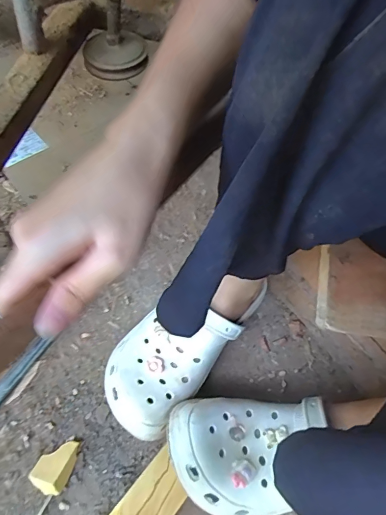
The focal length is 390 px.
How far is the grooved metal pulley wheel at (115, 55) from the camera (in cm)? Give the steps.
Opposite edges: (82, 54), (148, 54)
Real span ≈ 8.8 cm
Span in the image = 148 − 82 = 66 px
Depth = focal length × real span ÷ span in the image = 390 × 8.8 ÷ 66 = 52.0 cm
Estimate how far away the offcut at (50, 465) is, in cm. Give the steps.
Opposite edges: (76, 441), (41, 492)
Real span ≈ 6.3 cm
Span in the image = √((76 − 41)² + (492 − 441)²) = 62 px
Depth = focal length × real span ÷ span in the image = 390 × 6.3 ÷ 62 = 39.6 cm
